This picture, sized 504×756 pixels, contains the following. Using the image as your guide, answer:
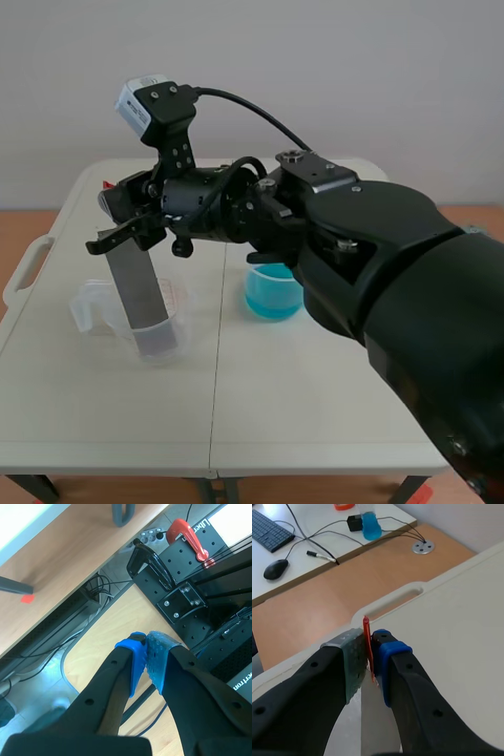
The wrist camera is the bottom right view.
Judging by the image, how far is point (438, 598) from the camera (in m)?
0.351

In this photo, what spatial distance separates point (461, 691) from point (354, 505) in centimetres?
100.0

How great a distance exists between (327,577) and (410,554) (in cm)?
28.5

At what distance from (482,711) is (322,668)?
0.726 feet

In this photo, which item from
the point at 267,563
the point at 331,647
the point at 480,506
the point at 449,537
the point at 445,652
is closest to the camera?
the point at 331,647

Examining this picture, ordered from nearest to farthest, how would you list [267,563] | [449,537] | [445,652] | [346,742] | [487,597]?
[346,742] → [445,652] → [487,597] → [449,537] → [267,563]

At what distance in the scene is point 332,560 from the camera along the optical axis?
0.819 metres

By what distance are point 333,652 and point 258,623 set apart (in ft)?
2.359

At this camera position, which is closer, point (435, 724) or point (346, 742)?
point (435, 724)

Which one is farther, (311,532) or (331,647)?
(311,532)

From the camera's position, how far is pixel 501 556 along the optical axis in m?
0.378

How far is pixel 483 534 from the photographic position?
2.140ft

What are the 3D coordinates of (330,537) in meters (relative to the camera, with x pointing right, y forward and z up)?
(-0.180, 0.916, 0.357)

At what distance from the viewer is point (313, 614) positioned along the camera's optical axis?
2.308 ft

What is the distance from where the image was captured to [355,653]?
0.385 ft

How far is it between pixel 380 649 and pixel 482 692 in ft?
0.657

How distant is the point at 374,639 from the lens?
0.120 metres

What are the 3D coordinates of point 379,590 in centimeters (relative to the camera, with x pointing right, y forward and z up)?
(0.3, 70.7, 11.7)

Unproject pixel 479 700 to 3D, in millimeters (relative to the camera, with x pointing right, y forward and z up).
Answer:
(113, 255, -79)

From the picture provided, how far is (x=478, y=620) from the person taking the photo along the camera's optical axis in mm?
316

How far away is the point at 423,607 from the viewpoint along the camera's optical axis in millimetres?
346

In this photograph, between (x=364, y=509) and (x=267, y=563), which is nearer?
(x=364, y=509)

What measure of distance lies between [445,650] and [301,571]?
66.2 cm
